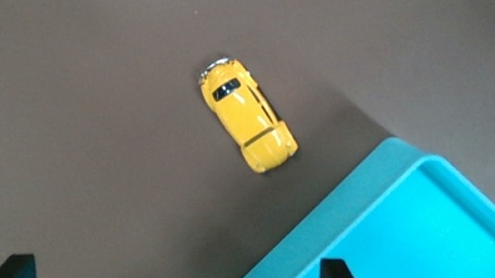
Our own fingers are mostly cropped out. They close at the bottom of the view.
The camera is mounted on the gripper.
Quick check: fingertips to the turquoise bin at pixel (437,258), along the approach axis, how far (cm)? Digits only. -> 27.4
Give the horizontal offset in the image from the fingertips to the yellow beetle car. I need it in cm. -> right: 3.0
Let me know the depth of the yellow beetle car. I need it in cm. Digits only. -> 41.7
Sideways move to line up with the turquoise bin, please. I need it in cm. -> right: 22.5
To have my jaws aim straight at the yellow beetle car, which way in my camera view: up or down? -> up
